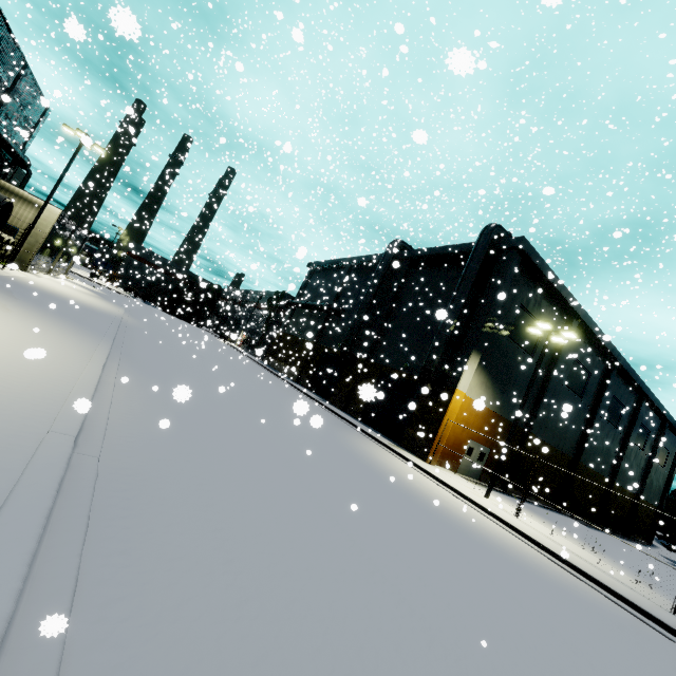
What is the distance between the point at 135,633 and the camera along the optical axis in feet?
9.28

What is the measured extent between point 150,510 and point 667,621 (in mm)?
14599

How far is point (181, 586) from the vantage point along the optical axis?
351 cm

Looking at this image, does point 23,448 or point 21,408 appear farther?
point 21,408

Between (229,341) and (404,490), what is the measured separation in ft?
174

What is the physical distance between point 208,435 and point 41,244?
25.3 meters

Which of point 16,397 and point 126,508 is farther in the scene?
point 16,397

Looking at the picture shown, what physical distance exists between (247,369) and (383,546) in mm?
25058

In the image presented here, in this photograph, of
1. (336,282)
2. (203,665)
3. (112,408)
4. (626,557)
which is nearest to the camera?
(203,665)

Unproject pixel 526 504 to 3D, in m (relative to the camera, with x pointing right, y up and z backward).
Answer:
(14.12, -12.46, -25.31)

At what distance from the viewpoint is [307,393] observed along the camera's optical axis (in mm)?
30359

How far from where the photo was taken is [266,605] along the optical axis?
12.5 feet

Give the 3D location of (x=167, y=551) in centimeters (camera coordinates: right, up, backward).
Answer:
(-197, -247, -391)

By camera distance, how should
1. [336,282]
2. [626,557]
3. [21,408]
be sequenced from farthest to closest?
1. [336,282]
2. [626,557]
3. [21,408]

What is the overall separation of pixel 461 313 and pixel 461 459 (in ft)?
31.2

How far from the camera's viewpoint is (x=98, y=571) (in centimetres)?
323

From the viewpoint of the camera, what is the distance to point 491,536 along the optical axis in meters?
11.6

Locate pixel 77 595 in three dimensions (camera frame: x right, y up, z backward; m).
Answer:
(-2.25, -2.22, -2.92)

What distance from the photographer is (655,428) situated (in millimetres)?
42594

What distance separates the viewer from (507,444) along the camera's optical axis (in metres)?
18.0

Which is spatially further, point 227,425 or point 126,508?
point 227,425

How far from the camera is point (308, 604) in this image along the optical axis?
4.12m

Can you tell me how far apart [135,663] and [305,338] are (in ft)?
127
